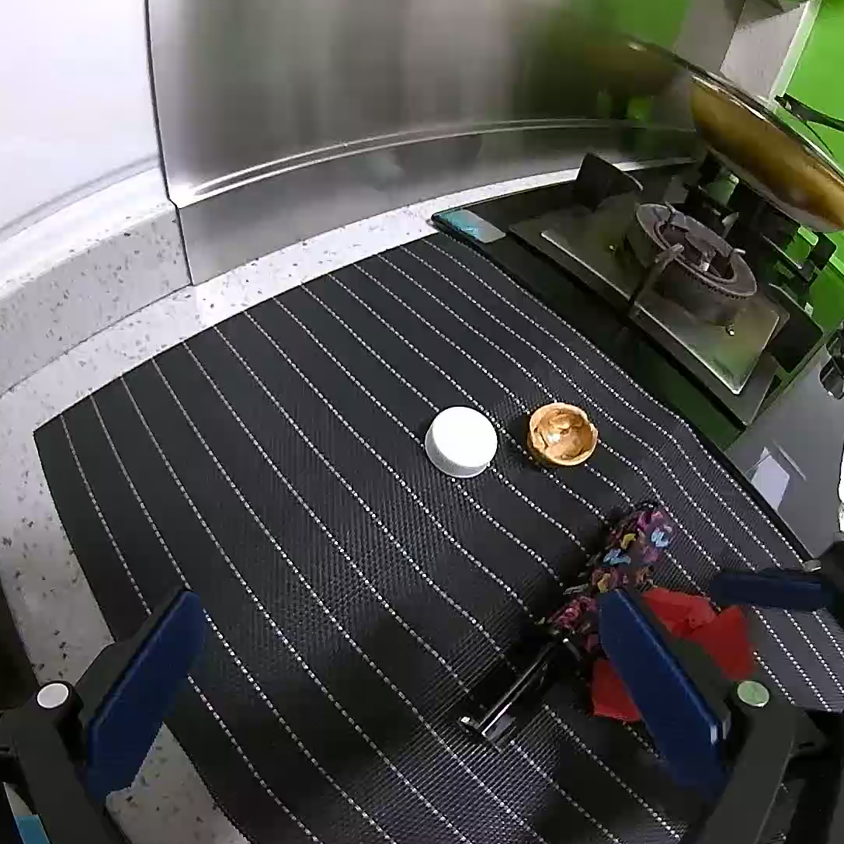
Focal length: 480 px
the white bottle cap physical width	3.2 cm
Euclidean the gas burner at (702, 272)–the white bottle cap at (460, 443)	25.0 cm
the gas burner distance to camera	28.6 cm
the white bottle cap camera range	21.3 cm
